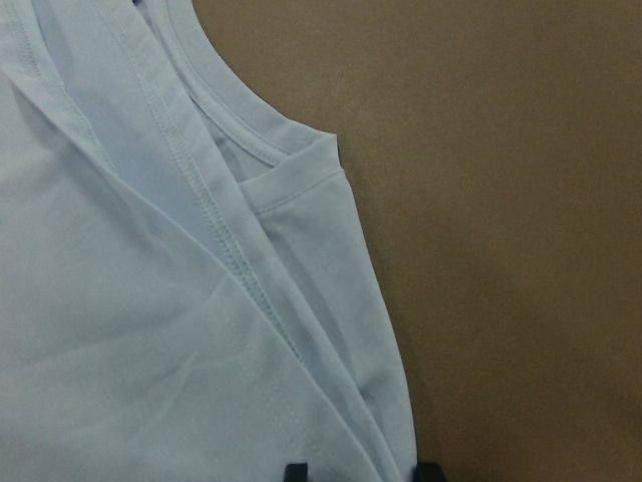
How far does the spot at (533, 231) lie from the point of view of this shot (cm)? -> ~18cm
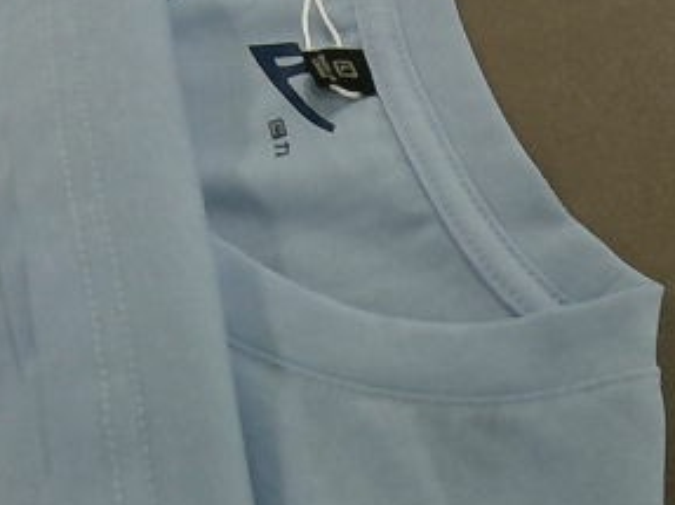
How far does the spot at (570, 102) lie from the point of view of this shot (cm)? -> ~25cm
